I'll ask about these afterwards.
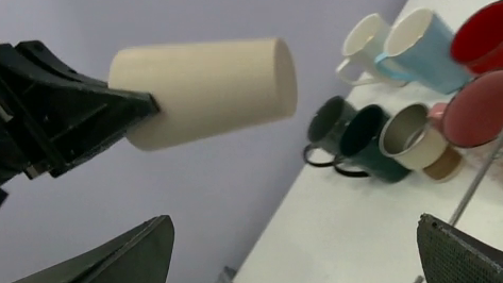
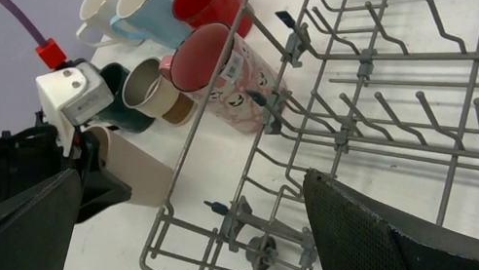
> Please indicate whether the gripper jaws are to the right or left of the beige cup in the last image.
right
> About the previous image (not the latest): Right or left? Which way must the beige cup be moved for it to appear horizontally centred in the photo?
left
